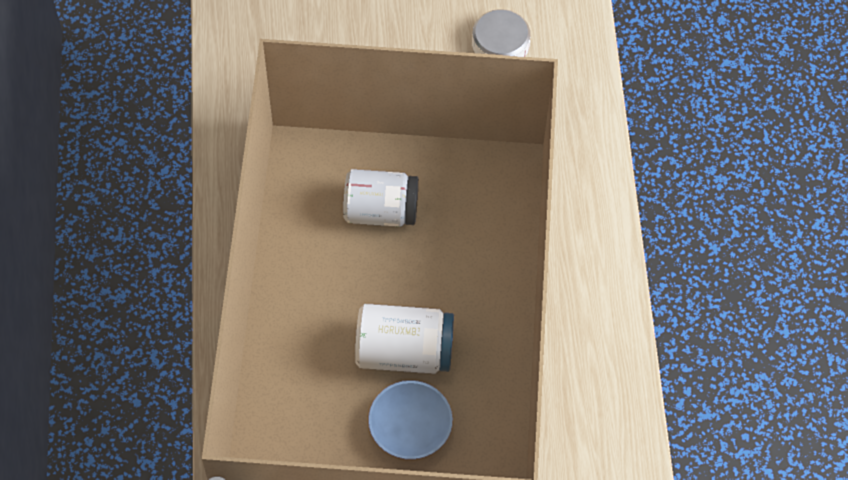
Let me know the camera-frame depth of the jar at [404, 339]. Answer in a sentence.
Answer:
The jar at [404, 339] lies at roughly 2.43 metres from the camera.
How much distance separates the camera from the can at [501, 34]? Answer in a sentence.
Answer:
The distance between the lens and the can at [501, 34] is 2.71 metres.
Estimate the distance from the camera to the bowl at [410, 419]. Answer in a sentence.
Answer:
Looking through the camera, the bowl at [410, 419] is about 2.46 metres away.
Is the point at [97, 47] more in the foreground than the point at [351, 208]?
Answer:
no
